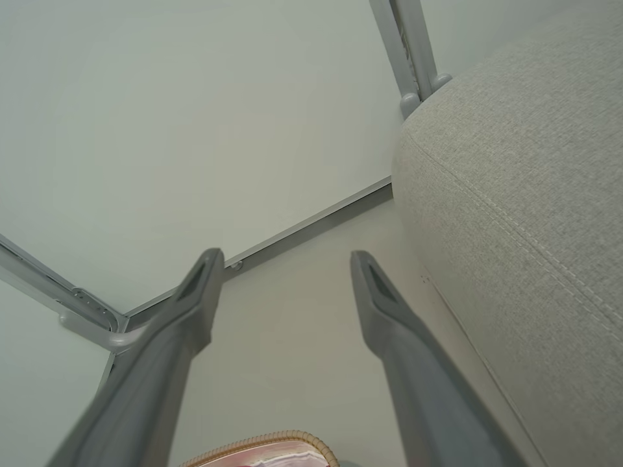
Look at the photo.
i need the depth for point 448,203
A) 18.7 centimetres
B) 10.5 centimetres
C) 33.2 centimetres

C

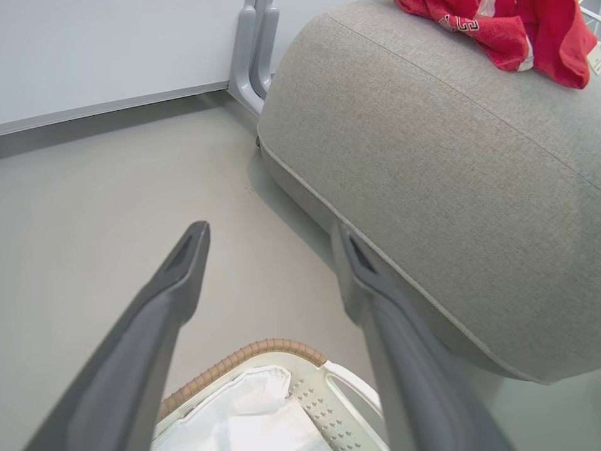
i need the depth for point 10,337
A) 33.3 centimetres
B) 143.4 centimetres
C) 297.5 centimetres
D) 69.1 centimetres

A

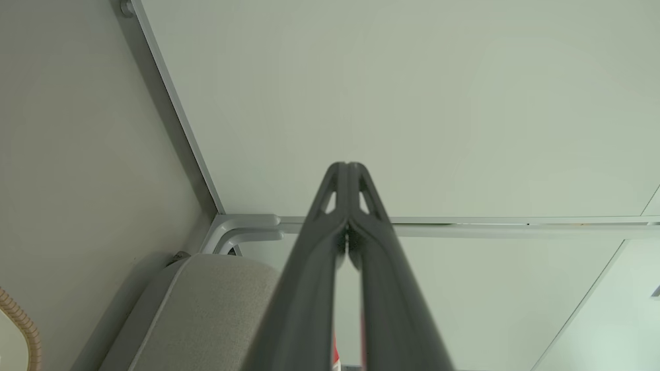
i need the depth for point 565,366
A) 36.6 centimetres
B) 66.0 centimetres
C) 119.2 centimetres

C

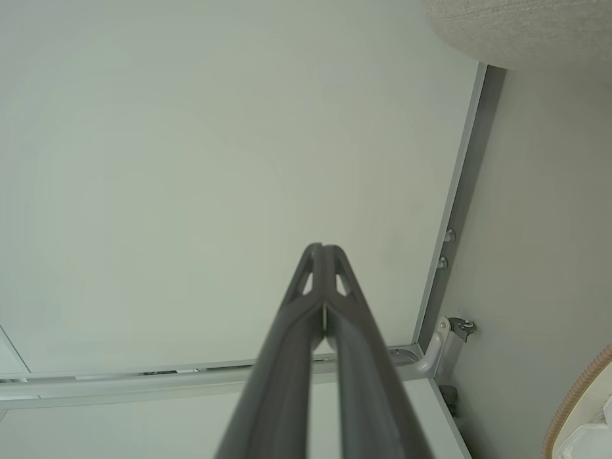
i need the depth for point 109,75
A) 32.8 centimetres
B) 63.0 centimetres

B

